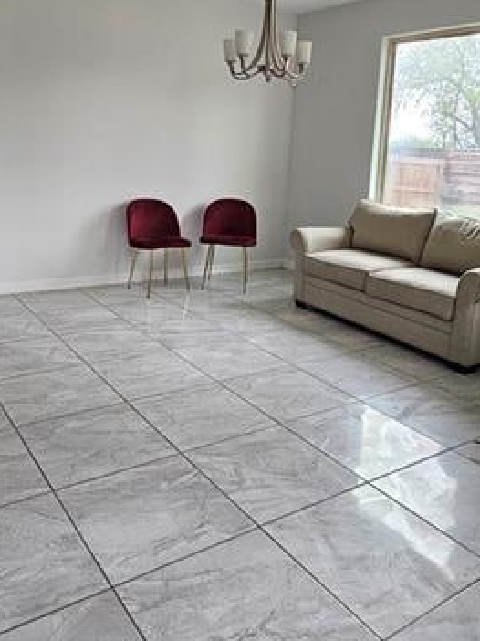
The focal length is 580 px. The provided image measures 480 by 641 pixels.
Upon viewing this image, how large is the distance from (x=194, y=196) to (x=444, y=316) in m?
2.67

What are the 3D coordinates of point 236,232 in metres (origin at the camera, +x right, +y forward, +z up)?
(-0.04, 5.37, 0.85)

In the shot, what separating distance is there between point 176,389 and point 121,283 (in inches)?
87.6

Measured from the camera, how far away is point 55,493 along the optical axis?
7.35 ft

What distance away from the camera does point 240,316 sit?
4.45m

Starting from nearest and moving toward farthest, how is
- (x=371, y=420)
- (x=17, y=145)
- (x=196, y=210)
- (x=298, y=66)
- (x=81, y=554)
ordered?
(x=81, y=554), (x=371, y=420), (x=298, y=66), (x=17, y=145), (x=196, y=210)

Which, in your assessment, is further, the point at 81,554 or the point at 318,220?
the point at 318,220

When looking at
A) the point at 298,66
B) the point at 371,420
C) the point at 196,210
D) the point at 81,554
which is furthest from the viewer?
the point at 196,210

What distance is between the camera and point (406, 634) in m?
1.76

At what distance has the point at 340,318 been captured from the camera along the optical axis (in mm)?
4486

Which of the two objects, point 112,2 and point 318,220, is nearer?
point 112,2

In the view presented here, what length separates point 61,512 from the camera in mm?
2145

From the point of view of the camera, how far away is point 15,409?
281 cm

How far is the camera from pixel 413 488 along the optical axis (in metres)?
2.42

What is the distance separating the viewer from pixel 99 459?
8.12 ft

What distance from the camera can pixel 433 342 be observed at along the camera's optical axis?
12.1 ft

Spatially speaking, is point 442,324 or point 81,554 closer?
point 81,554

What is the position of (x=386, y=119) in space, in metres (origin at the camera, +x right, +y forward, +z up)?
(1.29, 4.97, 1.80)

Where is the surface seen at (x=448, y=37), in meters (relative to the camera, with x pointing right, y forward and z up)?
(1.66, 4.37, 2.27)

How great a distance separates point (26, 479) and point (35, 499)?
137 mm

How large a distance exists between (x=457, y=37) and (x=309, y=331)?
2580 mm

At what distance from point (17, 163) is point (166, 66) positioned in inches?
60.7

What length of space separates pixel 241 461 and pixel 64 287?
9.49ft
